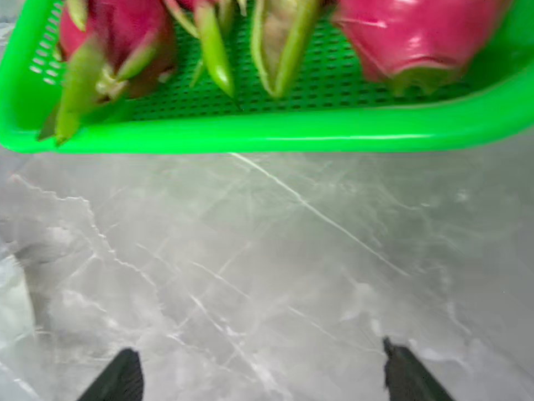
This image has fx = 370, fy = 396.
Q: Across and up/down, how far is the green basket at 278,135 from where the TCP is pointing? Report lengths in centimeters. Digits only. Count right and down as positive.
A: 1.2, -2.5
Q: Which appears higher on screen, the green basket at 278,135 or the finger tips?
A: the green basket at 278,135
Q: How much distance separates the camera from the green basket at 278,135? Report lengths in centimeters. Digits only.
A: 15.9
